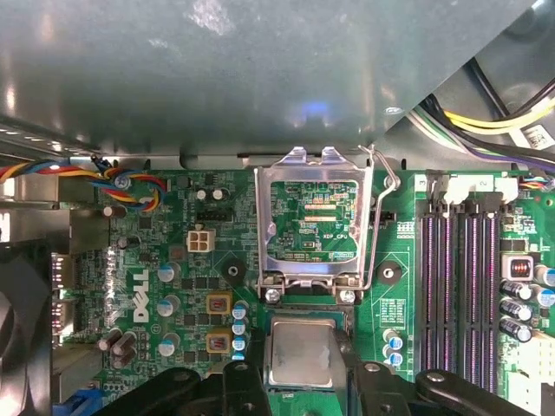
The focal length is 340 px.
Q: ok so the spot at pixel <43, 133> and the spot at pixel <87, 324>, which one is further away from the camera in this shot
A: spot at pixel <87, 324>
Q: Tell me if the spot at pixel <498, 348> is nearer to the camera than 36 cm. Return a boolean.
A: True
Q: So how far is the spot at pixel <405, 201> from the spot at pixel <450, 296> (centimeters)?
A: 4.9
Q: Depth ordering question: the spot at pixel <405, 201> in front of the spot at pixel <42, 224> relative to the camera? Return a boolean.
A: False
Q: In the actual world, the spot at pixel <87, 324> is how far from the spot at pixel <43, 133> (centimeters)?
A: 9.7
